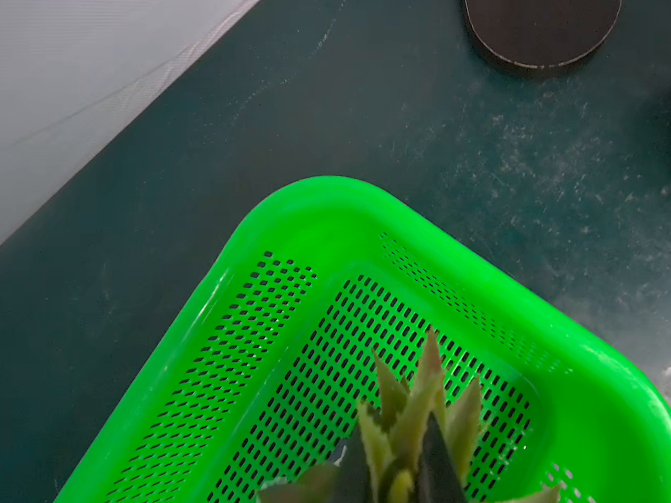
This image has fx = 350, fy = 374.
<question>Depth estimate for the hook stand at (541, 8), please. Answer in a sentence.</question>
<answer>The hook stand at (541, 8) appears at a camera distance of 24.7cm.</answer>
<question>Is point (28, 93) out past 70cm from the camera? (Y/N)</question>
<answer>N</answer>
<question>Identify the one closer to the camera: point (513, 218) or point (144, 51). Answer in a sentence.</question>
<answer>Between point (513, 218) and point (144, 51), the one more in the foreground is point (513, 218).</answer>
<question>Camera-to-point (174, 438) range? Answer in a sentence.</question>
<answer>The z-distance from the camera to point (174, 438) is 25.4cm.</answer>
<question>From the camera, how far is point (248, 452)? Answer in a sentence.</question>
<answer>Relative to the camera, point (248, 452) sits at a depth of 29.7cm.</answer>
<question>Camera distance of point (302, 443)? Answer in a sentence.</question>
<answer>Along the camera's viewing axis, point (302, 443) is 28.4cm out.</answer>
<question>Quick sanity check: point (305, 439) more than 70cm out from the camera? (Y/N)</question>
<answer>N</answer>
